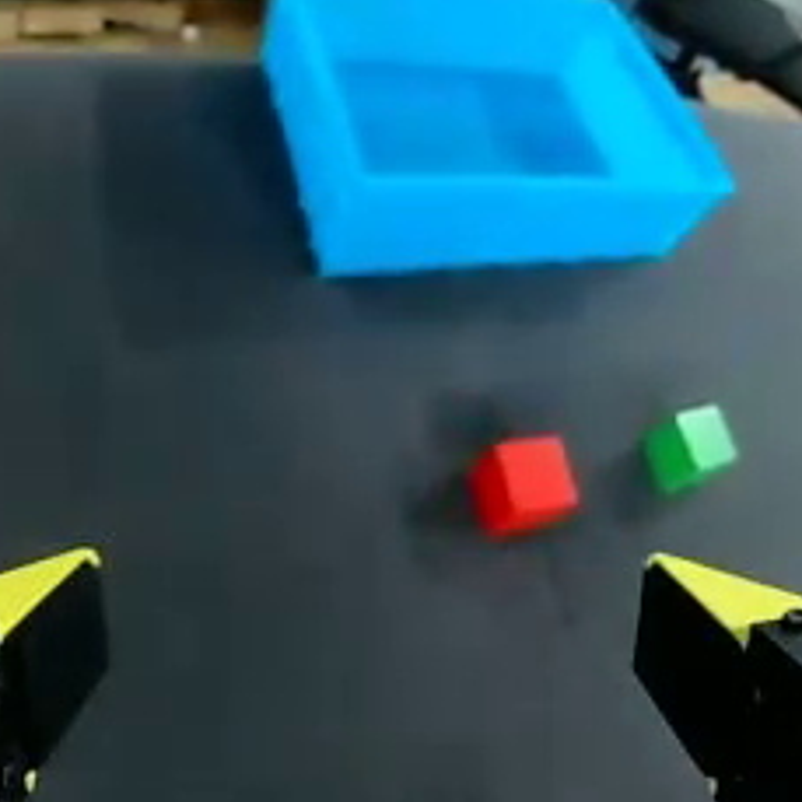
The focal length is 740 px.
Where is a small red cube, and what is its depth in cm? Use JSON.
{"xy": [523, 485], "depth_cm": 28.1}
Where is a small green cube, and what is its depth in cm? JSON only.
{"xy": [695, 443], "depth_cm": 32.0}
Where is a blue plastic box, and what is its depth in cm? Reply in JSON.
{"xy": [474, 117], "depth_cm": 44.1}
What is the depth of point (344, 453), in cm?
29.6
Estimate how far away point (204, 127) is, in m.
0.374
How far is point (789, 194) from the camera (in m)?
0.531
